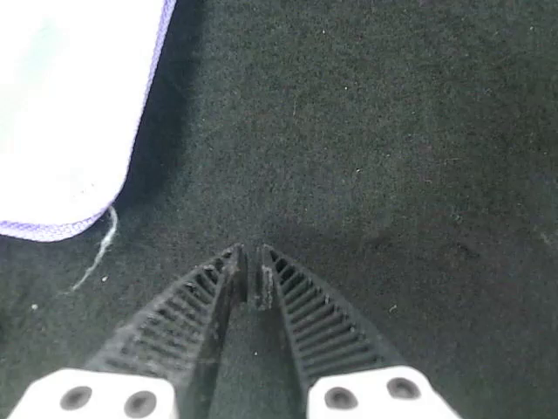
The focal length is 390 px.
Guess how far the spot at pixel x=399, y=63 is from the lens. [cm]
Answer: Depth: 16.1 centimetres.
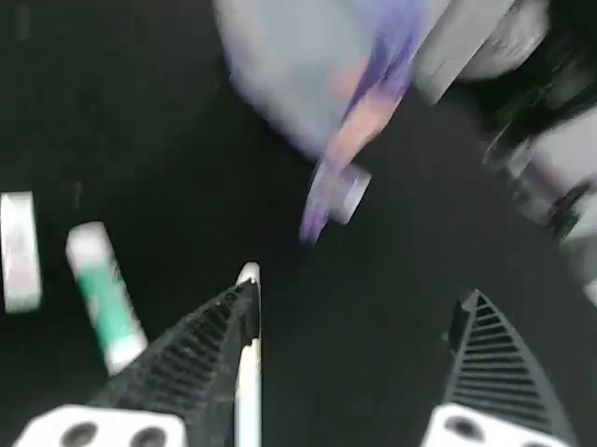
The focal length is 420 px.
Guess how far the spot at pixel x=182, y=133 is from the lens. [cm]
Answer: Depth: 30.2 centimetres.
